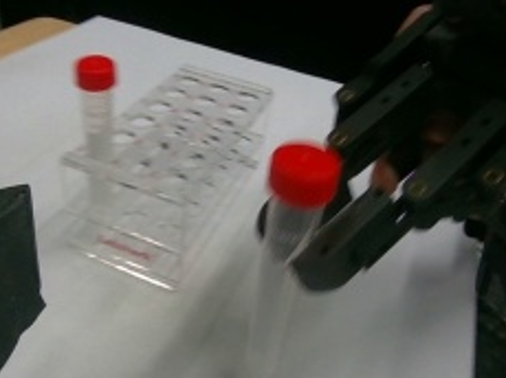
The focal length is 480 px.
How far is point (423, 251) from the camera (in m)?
0.345
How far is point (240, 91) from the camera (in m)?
0.364
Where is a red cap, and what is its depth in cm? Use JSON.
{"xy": [304, 172], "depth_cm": 14.0}
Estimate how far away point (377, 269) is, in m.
0.328
